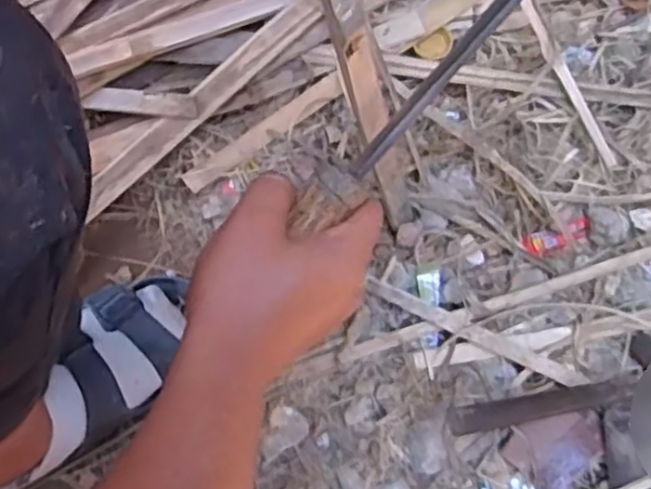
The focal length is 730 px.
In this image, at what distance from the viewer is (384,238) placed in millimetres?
703

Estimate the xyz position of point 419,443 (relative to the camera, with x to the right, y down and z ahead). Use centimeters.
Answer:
(8.2, 17.3, 63.8)

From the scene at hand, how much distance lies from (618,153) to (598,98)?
57 mm

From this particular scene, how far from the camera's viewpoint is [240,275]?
0.37 metres

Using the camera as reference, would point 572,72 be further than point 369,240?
Yes

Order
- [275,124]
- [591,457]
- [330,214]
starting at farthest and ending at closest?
[275,124] → [591,457] → [330,214]

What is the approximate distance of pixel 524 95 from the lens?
709mm

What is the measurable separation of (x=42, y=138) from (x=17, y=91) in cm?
2.3

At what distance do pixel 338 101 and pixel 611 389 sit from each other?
35.6 cm

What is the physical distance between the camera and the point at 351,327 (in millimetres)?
657

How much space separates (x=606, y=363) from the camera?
67.2 centimetres

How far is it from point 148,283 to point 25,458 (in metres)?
0.18

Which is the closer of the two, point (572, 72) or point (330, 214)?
point (330, 214)

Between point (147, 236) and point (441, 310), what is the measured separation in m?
0.29

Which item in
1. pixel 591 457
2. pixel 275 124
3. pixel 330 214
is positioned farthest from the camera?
pixel 275 124

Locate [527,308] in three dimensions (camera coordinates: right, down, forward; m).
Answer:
(0.185, 0.058, 0.669)

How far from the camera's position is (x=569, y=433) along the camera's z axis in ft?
2.12

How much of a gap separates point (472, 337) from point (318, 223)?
32.0 cm

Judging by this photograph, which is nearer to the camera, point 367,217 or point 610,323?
point 367,217

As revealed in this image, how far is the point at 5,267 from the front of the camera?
0.34m

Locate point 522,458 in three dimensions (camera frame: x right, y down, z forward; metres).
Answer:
(0.171, 0.186, 0.636)

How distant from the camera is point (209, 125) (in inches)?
27.28

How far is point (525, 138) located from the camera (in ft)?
2.37
